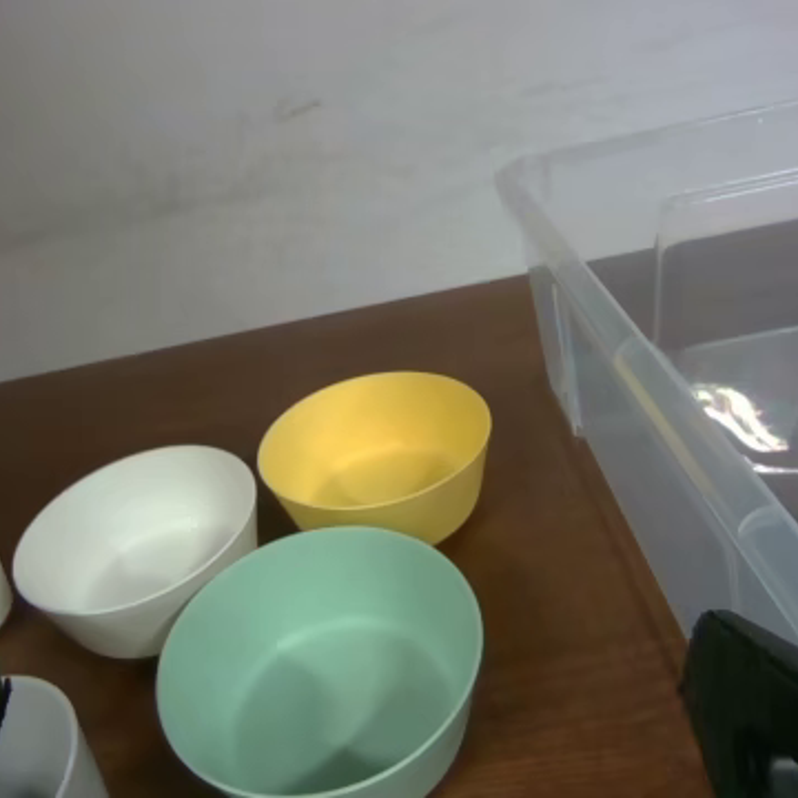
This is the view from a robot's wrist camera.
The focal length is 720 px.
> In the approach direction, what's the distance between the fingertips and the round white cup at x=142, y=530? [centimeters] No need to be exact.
25 centimeters
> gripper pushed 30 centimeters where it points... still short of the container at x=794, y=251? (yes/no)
yes
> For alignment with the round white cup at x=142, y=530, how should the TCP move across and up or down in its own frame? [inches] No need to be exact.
left 4 inches; down 6 inches
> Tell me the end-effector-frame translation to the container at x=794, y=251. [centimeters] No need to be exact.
right 27 centimeters; down 4 centimeters; forward 36 centimeters
